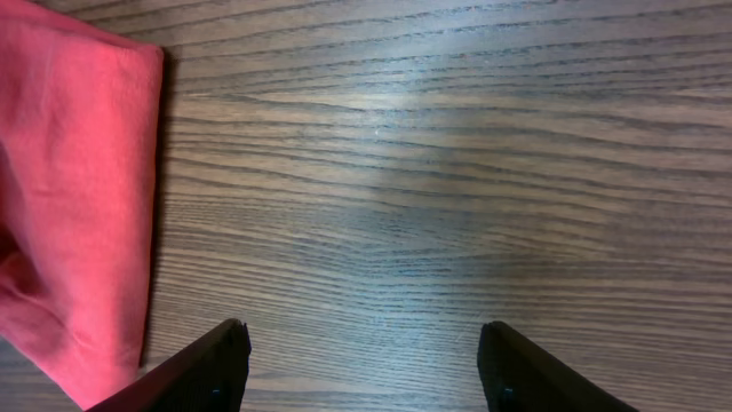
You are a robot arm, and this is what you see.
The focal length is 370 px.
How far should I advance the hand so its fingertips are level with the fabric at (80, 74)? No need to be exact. 105 mm.
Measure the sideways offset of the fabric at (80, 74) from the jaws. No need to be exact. Left: 130 mm.
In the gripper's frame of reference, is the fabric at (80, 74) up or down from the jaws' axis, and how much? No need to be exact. Up: 55 mm.
